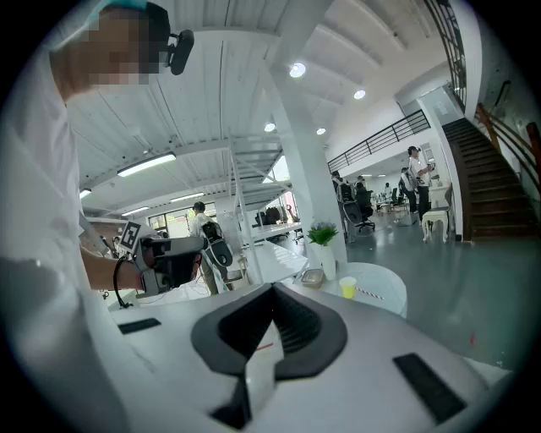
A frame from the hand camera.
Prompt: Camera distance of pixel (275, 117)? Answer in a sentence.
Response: Seen from the camera, pixel (275, 117) lies at a depth of 98.8 centimetres.

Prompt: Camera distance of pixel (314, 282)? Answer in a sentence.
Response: Seen from the camera, pixel (314, 282) lies at a depth of 64.5 centimetres.

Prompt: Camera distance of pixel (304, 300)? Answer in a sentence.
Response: Seen from the camera, pixel (304, 300) lies at a depth of 7.1 centimetres.

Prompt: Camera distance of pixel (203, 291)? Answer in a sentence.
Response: Seen from the camera, pixel (203, 291) lies at a depth of 234.9 centimetres.

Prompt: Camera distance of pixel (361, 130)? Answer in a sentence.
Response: Seen from the camera, pixel (361, 130) lies at a depth of 414.1 centimetres.

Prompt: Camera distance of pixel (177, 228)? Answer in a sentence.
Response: Seen from the camera, pixel (177, 228) lies at a depth of 416.0 centimetres.

